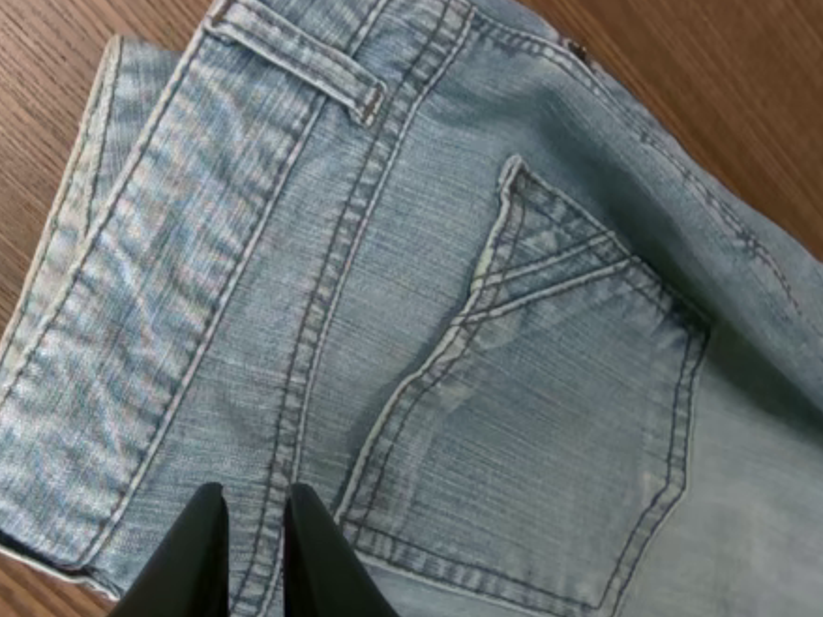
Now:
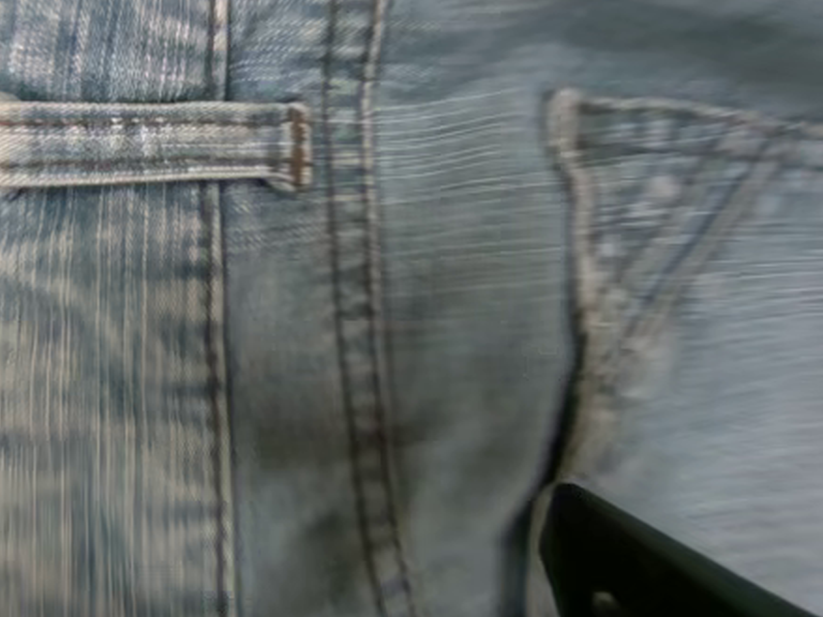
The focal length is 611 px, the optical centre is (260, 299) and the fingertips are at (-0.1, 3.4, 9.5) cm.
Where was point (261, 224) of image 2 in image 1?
[335, 130]
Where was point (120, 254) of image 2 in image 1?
[262, 101]
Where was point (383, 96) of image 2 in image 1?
[424, 108]
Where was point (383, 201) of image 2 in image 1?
[398, 160]
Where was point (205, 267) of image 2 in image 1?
[297, 133]
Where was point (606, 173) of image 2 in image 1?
[520, 211]
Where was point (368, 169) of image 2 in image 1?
[399, 139]
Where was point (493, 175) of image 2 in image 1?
[461, 178]
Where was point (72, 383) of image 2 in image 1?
[206, 147]
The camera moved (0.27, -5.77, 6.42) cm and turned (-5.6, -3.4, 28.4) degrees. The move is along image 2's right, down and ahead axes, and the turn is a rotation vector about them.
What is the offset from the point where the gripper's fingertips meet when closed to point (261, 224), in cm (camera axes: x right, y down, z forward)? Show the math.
Match in image 1: (335, 130)
Lens distortion: small
Corrected for the turn = (335, 130) rotated by (5.6, 3.4, -28.4) degrees = (266, 40)
Disparity in y = 40 - 224 = -184 px
Pixels from centre = 40 - 299 = -259 px
Depth = (focal length * move down - pixels from centre * move ahead) / disparity = (611 * (-5.77) - (-259) * 6.42) / (-184) = (-3525.47 - (-1662.78)) / (-184) = -1862.69 / (-184) = 10.1 cm
Right of the camera = (x - centre x) * depth / focal length = (261 - 260) * 10.1 / 611 = 0.0 cm
Down from the camera = (y - centre y) * depth / focal length = (224 - 299) * 10.1 / 611 = -1.2 cm
Offset = (right, down, depth) - fingertips = (0.0, -1.2, 10.1) - (-0.1, 3.4, 9.5) = (0.1, -4.6, 0.6) cm
Between the fingers? no
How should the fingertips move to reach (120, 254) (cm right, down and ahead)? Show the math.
Match in image 1: (262, 101)
Lens distortion: small
Corrected for the turn = (262, 101) rotated by (5.6, 3.4, -28.4) degrees = (185, 51)
Disparity in y = 51 - 254 = -203 px
Pixels from centre = 51 - 299 = -248 px
Depth = (focal length * move down - pixels from centre * move ahead) / disparity = (611 * (-5.77) - (-248) * 6.42) / (-203) = (-3525.47 - (-1592.16)) / (-203) = -1933.31 / (-203) = 9.5 cm
Right of the camera = (x - centre x) * depth / focal length = (120 - 260) * 9.5 / 611 = -2.2 cm
Down from the camera = (y - centre y) * depth / focal length = (254 - 299) * 9.5 / 611 = -0.7 cm
Offset = (right, down, depth) - fingertips = (-2.2, -0.7, 9.5) - (-0.1, 3.4, 9.5) = (-2.1, -4.1, 0.0) cm
Between the fingers? no
